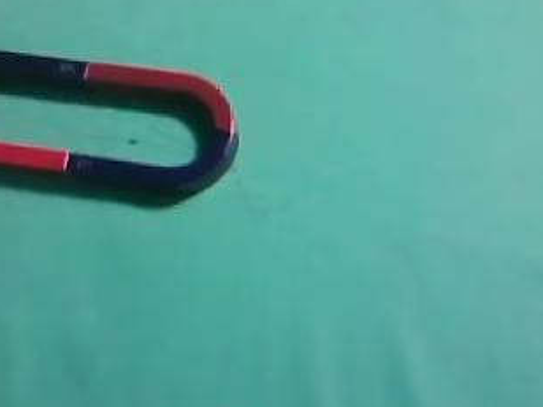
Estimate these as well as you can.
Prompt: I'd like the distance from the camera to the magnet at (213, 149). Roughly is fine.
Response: 465 mm

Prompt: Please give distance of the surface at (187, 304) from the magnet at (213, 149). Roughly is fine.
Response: 85 mm

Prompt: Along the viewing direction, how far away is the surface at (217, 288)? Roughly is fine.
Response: 458 mm

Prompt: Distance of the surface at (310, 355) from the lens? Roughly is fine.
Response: 446 mm

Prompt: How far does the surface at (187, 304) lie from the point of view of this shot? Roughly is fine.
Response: 457 mm

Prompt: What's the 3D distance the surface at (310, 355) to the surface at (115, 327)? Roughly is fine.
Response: 105 mm

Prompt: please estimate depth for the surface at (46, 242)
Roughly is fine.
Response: 470 mm

